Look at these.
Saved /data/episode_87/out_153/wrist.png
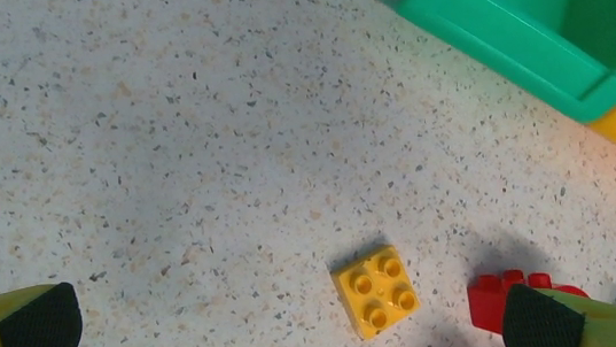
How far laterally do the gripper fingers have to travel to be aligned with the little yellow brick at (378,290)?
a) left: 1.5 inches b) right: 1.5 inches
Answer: b)
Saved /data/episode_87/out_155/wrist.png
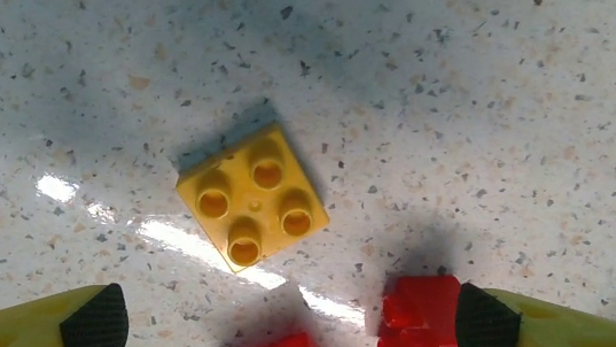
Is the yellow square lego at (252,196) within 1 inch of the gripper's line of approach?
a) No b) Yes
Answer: b)
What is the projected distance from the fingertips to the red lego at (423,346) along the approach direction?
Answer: 0.6 inches.
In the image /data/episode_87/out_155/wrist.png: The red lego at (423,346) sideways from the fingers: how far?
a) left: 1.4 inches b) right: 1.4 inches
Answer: b)
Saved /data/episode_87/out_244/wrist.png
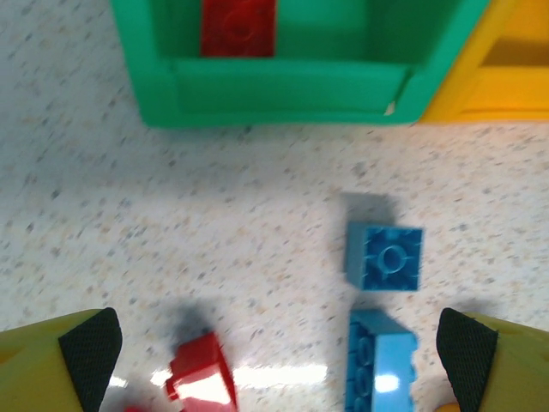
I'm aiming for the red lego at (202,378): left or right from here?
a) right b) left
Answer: b)
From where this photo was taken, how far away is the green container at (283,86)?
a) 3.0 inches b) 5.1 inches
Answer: b)
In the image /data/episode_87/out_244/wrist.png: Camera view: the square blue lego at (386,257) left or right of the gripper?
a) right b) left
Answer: a)
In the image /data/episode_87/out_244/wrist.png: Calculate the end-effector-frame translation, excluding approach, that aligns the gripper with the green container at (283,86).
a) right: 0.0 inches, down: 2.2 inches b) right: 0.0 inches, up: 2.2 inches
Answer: b)
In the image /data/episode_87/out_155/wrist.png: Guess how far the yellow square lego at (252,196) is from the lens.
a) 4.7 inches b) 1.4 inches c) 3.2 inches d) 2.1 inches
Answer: a)
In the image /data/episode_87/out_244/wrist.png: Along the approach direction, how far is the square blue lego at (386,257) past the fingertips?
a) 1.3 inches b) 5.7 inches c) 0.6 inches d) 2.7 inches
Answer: d)
